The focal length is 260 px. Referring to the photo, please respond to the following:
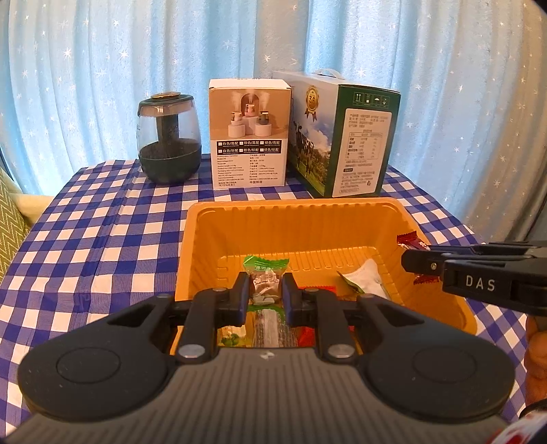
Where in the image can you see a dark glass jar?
(168, 137)

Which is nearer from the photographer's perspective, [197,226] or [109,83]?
[197,226]

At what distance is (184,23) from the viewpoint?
509 mm

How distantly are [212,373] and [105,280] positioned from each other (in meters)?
0.291

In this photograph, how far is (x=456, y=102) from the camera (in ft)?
1.932

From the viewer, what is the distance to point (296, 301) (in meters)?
0.098

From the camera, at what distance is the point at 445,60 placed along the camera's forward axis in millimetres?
521

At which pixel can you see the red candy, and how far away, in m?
[412,241], 0.196 m

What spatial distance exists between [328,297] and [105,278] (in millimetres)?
292

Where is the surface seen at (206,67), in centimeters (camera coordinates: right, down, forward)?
(-16.9, -42.1, 62.3)

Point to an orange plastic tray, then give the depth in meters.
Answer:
(294,219), 0.307 meters

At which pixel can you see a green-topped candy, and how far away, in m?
[265, 273], 0.151 m

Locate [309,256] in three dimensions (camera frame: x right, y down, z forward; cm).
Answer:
(5.5, 5.2, 32.6)

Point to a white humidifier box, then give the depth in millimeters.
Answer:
[250,129], 409 millimeters

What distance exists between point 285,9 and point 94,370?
25.67 inches

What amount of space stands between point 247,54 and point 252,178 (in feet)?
1.410

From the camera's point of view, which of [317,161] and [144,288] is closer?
[144,288]

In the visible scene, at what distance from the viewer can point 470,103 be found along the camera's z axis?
57.4 cm

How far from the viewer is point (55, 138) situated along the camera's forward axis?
702mm

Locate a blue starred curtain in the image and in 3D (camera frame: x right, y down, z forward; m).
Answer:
(103,68), at (-0.507, -0.458, 0.572)

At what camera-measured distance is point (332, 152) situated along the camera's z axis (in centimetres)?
37.1

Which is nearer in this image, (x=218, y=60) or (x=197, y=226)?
(x=197, y=226)

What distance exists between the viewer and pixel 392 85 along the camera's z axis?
0.653 metres
